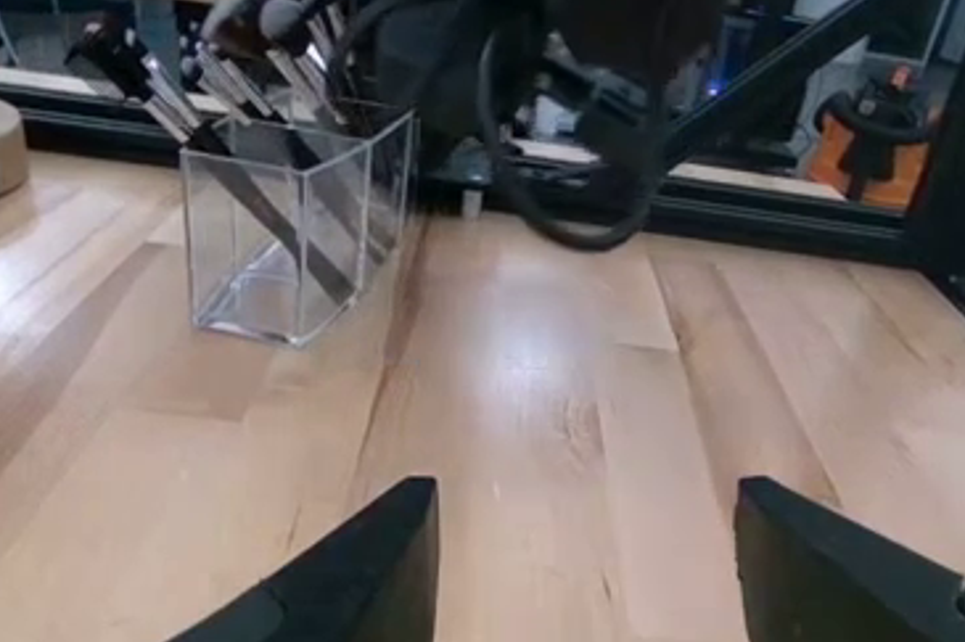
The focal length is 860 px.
Horizontally speaking, is the brushes at 302,83 right of the tool tip?
1) No
2) Yes
=> 1) No
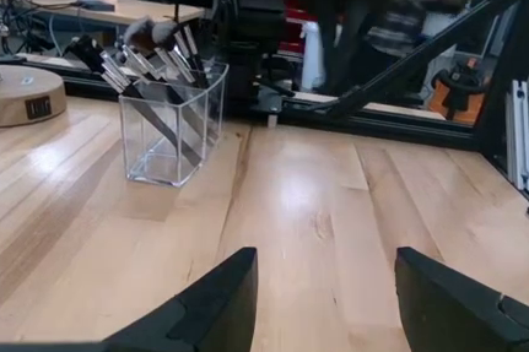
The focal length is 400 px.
Horizontally speaking, is the brushes at 149,66 right of the tool tip?
1) Yes
2) No
=> 2) No
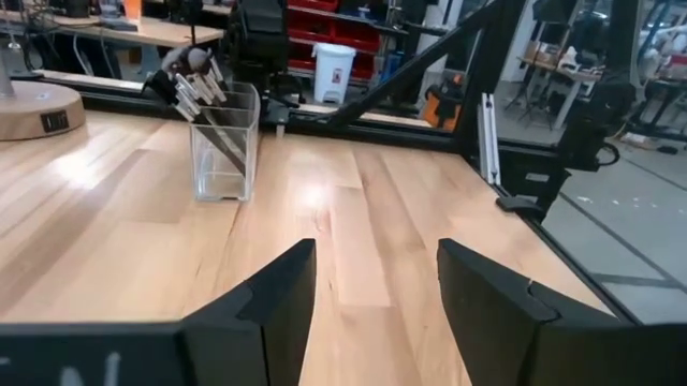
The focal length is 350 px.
Horizontally speaking, is the brushes at 193,92 right of the tool tip?
1) Yes
2) No
=> 2) No
